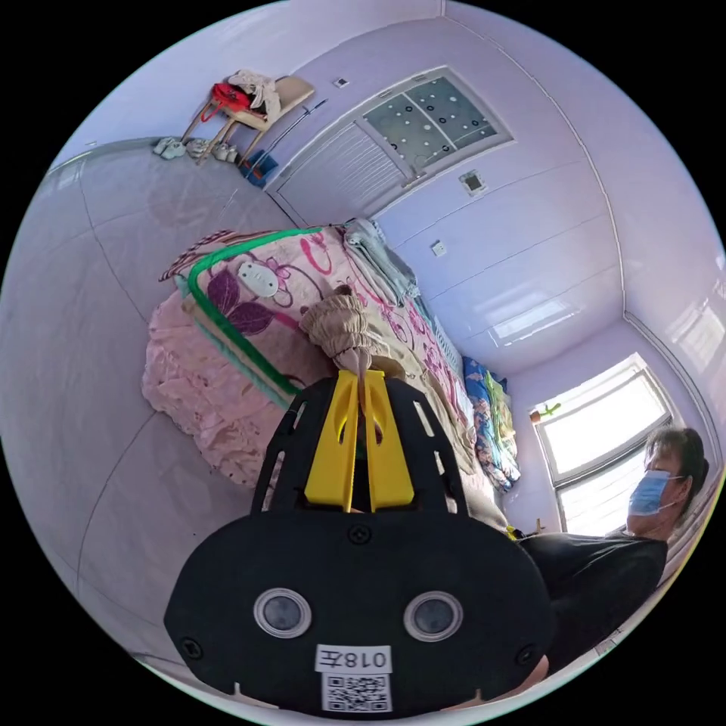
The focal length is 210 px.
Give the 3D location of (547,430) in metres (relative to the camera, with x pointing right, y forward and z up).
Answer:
(1.942, 1.700, -0.648)

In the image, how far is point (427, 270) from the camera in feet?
6.071

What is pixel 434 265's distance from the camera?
1.807 m

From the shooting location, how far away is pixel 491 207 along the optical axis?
1.334 meters

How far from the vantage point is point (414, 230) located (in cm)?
164.5

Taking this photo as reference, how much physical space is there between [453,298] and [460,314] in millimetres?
203

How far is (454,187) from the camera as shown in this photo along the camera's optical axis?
1314 mm

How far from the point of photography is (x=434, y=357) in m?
1.236

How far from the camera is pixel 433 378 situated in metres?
1.017

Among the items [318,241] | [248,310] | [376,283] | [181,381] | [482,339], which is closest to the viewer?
[248,310]

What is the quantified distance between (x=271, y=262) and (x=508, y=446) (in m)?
2.048

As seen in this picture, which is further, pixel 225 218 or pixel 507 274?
pixel 507 274

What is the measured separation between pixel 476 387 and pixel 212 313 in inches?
80.57

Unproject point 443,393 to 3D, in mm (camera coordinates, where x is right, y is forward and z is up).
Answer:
(403, 1042, -123)

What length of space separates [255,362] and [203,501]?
0.655m

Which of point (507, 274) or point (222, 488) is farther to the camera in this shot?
point (507, 274)

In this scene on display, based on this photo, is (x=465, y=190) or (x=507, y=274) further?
(x=507, y=274)

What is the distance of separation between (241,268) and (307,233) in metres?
0.333

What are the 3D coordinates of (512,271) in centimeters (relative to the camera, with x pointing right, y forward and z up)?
(143.0, 164.2, 94.4)

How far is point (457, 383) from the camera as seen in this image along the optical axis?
4.738 feet

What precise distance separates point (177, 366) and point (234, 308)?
215 millimetres

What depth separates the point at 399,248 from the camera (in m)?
1.773

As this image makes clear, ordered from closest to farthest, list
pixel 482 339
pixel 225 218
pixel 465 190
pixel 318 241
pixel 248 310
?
pixel 248 310 < pixel 318 241 < pixel 225 218 < pixel 465 190 < pixel 482 339
